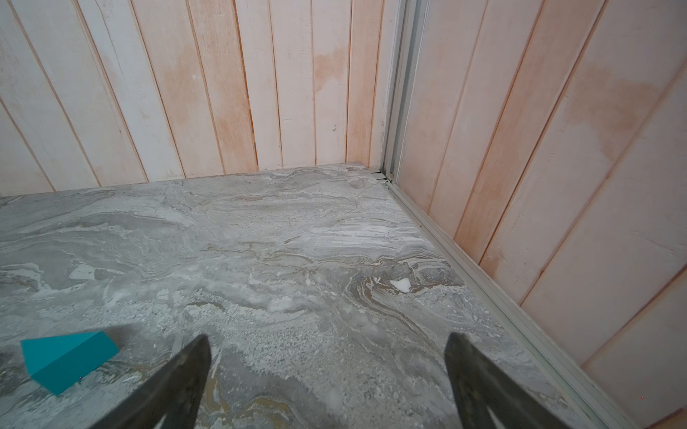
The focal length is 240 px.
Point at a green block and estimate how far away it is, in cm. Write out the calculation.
Location: (61, 359)
Endpoints: (68, 335), (74, 383)
Span in the image = √((74 - 68)² + (383 - 335)²) = 48 px
Actual span ≈ 3.5 cm
Distance from the camera = focal length × actual span / span in the image = 240 × 3.5 / 48 = 17.5 cm
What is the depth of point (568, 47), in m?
0.223
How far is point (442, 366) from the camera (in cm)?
19.6
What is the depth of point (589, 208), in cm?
21.7
